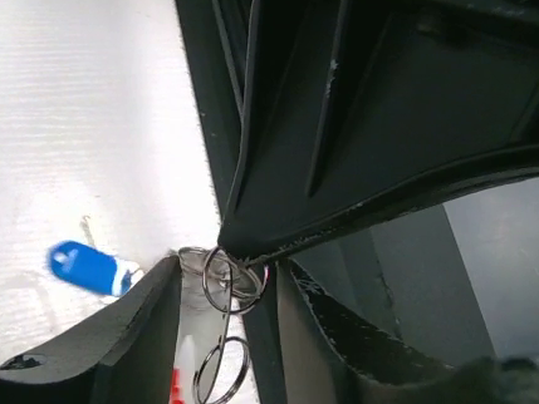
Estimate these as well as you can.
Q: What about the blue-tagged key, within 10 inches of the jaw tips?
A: yes
